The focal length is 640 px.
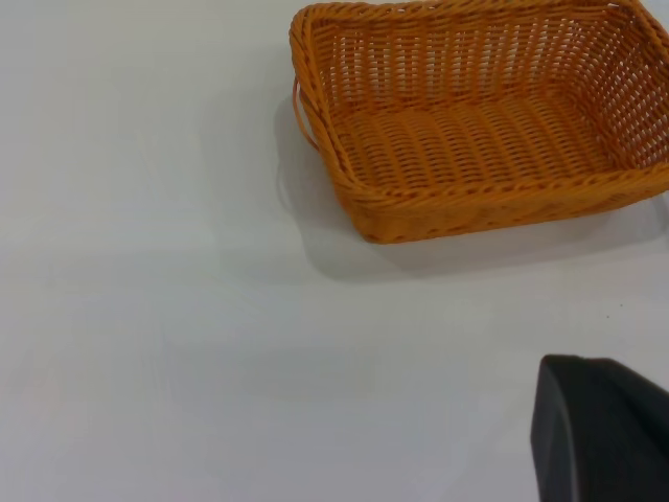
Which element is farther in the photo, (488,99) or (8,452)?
(488,99)

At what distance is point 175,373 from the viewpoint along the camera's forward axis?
16.80 inches

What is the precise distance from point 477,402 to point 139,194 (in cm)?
29.8

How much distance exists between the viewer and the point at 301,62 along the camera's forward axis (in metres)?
0.463

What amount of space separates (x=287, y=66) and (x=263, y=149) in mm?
98

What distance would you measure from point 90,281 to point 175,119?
6.43 inches

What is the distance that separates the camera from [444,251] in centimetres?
49.1

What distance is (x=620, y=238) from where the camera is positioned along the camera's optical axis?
20.01 inches

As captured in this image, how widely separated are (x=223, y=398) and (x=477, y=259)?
21.4 cm

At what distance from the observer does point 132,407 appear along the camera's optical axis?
414 mm

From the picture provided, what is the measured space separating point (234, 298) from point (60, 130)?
219 millimetres

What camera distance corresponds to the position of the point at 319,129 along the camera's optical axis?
0.427m

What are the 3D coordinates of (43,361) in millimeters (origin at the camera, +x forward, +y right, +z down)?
(428, -197, 68)

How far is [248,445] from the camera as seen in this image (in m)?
0.405

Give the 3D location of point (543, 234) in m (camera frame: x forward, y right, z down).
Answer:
(0.506, 0.158, -0.019)

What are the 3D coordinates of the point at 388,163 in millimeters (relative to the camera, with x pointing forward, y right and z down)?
(529, 39, -79)

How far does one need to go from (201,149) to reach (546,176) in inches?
11.24

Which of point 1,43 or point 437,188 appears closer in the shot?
point 437,188

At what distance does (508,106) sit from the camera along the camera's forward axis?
57.2 centimetres

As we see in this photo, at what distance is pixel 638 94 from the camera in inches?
20.74

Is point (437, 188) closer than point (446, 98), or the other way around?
point (437, 188)
